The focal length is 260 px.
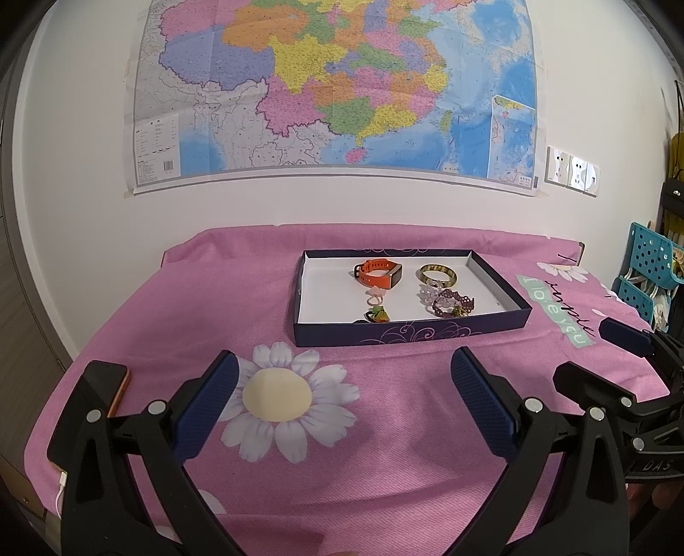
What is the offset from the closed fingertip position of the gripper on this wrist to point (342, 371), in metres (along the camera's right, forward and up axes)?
(-0.001, 0.111, -0.057)

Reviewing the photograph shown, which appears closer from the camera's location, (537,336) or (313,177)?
(537,336)

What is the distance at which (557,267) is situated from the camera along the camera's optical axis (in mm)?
453

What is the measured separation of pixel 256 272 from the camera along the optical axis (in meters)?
0.415

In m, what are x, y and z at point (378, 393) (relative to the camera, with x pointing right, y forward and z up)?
(0.032, 0.218, -0.105)

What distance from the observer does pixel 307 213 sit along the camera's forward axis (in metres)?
0.495

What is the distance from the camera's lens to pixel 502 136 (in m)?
0.422

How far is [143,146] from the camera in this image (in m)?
0.399

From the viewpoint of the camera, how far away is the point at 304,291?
0.361 meters

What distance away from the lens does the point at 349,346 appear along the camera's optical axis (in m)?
0.273

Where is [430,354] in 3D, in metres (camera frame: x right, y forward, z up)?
(0.092, 0.260, -0.084)

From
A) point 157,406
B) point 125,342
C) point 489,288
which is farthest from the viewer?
point 489,288

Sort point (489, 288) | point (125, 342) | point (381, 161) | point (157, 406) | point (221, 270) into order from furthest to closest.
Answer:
1. point (381, 161)
2. point (221, 270)
3. point (489, 288)
4. point (125, 342)
5. point (157, 406)

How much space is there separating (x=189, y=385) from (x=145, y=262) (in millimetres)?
637

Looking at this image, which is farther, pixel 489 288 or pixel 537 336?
pixel 489 288

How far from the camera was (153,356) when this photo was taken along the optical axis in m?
0.230

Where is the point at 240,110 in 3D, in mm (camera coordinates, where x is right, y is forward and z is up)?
(-194, 393, 310)

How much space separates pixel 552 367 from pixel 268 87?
0.612 meters

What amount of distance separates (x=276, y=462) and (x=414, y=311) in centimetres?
24.1

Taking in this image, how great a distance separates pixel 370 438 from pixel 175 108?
624 mm

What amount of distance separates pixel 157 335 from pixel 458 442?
1.123ft

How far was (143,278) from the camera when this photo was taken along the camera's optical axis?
1.788 feet

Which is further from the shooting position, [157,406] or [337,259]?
[337,259]

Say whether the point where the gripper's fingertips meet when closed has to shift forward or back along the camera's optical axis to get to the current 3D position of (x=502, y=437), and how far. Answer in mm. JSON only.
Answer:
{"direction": "back", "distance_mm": 73}

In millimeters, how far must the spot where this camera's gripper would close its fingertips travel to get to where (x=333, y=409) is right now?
106

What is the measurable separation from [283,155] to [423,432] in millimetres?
472

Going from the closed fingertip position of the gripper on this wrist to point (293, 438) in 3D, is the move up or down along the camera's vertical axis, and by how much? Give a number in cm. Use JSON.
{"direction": "down", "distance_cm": 9.1}
